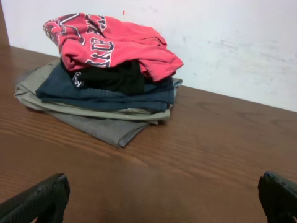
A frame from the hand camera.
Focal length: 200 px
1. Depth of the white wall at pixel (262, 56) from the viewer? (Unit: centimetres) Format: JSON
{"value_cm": 51.3}
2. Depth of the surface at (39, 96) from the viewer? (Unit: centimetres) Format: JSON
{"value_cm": 35.1}
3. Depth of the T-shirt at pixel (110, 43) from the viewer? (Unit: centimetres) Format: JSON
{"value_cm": 37.7}
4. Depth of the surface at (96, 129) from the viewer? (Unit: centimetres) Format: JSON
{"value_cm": 34.3}
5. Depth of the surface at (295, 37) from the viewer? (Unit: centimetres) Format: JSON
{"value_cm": 47.5}
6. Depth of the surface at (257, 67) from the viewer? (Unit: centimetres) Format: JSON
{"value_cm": 53.1}
